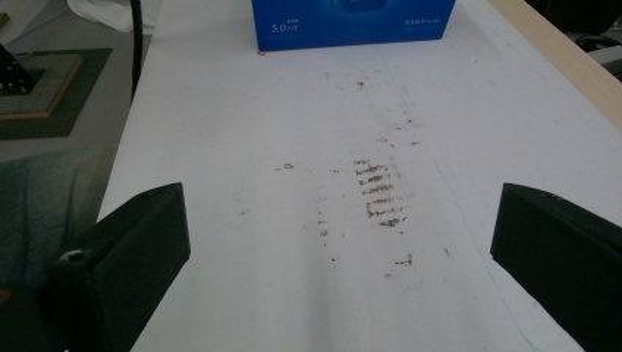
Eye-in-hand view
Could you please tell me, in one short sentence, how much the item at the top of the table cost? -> I'm sorry, but its price can't be told from this photo.
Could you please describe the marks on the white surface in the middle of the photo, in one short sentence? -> There are dark brown, smudged marks, some of them forming a ladder-like row of short stripes.
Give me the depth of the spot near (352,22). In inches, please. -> 15.3in
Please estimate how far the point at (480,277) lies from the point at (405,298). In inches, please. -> 2.3in
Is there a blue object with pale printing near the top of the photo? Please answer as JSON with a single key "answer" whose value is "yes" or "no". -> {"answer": "yes"}
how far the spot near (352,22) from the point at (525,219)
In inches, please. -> 14.5in
